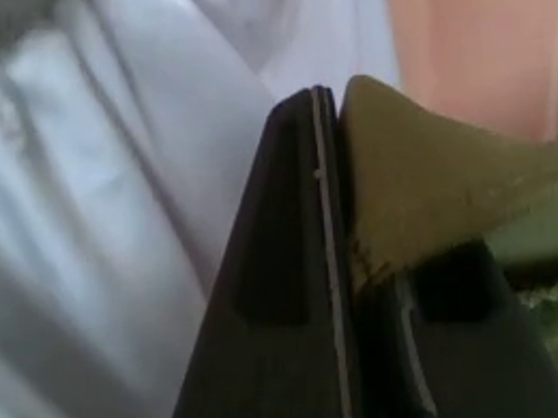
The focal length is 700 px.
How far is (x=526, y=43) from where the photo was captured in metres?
0.654

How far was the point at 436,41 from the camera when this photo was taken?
2.023ft

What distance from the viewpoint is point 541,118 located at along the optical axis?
72.7 cm

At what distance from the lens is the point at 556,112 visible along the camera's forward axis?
0.729 metres
